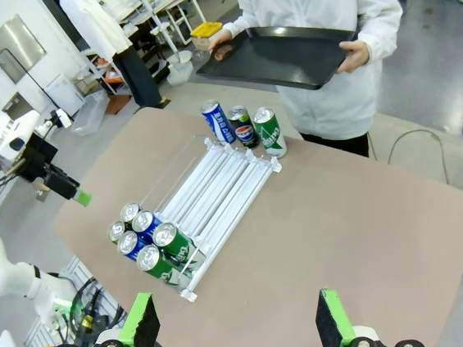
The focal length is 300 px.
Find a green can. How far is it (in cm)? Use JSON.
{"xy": [167, 236], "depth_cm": 54.3}
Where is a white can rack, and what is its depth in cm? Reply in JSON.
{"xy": [220, 178], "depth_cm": 75.9}
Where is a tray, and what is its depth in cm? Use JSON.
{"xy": [302, 57], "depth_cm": 60.2}
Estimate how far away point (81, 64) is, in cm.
364.1
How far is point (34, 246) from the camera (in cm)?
247.5
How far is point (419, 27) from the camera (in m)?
2.204
